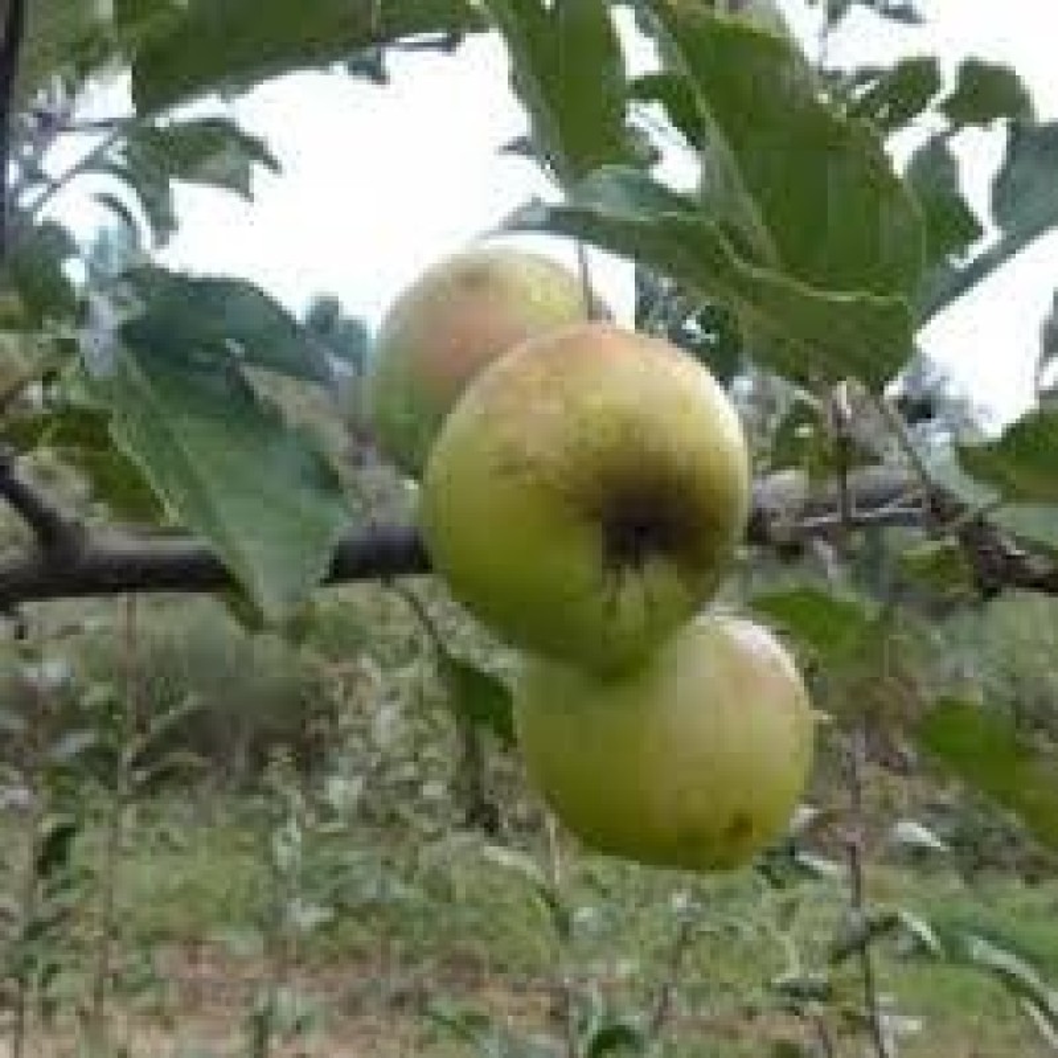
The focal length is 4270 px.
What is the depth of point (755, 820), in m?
0.921
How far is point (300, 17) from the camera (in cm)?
98.6
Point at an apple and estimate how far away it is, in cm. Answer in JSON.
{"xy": [586, 493], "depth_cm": 84.5}
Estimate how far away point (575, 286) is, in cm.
95.3
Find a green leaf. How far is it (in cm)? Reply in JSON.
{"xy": [734, 282], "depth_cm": 83.3}
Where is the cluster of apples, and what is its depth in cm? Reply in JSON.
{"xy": [595, 554], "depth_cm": 84.1}
